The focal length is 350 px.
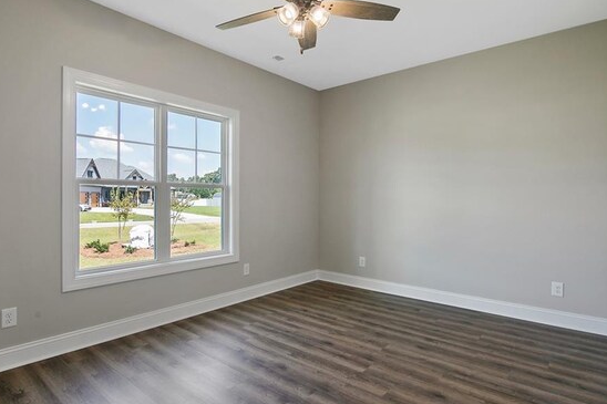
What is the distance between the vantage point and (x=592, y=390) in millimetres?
2367

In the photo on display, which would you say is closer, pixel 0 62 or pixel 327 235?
pixel 0 62

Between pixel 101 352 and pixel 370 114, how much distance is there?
13.2ft

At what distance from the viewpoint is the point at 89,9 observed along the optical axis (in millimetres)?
2801

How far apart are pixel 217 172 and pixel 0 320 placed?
7.67ft

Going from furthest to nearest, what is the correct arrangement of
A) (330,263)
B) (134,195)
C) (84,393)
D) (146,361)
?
1. (330,263)
2. (134,195)
3. (146,361)
4. (84,393)

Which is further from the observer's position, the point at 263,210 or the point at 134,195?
the point at 263,210

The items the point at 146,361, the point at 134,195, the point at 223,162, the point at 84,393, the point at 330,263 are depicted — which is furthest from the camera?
the point at 330,263

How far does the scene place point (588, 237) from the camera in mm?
3385

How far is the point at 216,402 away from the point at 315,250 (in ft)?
10.9

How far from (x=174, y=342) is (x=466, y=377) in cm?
224

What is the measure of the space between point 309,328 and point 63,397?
6.47 ft

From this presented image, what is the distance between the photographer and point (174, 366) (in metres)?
2.51

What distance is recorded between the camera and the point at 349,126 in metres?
5.01

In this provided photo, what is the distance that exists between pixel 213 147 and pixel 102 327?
2.11 m

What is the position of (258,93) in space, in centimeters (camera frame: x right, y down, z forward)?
(-57, -137, 438)

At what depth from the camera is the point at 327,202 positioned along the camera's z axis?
5.27 metres

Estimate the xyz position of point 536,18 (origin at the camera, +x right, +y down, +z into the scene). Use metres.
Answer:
(2.05, -1.63, 3.20)

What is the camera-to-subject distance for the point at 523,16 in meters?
3.15

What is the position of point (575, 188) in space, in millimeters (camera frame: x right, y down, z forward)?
(2539, -127, 3437)

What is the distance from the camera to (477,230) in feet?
13.0

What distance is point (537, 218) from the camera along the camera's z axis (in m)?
3.62
